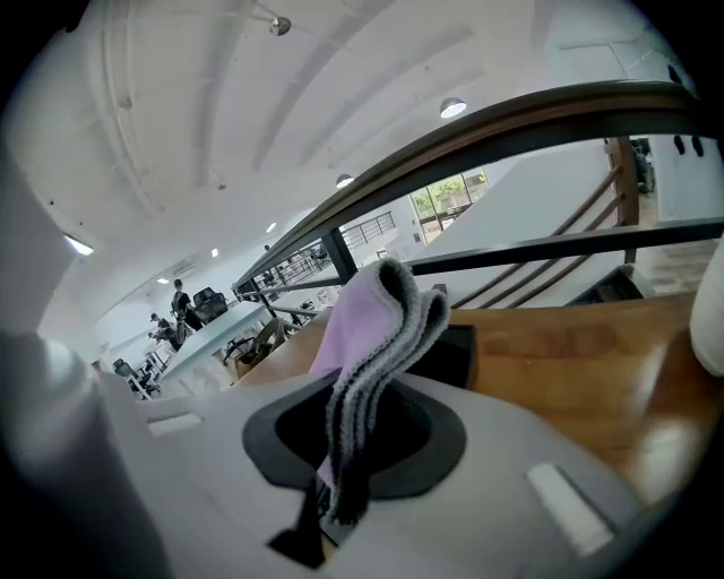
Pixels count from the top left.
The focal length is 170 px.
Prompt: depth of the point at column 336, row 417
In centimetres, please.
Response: 7.5 cm

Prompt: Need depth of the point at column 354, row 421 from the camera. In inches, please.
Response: 2.9 in

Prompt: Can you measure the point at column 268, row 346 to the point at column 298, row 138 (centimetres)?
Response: 528.0 cm

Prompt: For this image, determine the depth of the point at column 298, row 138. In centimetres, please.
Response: 365.9 cm

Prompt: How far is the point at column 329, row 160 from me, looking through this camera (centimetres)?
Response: 502.4 cm

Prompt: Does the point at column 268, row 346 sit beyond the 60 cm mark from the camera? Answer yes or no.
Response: yes

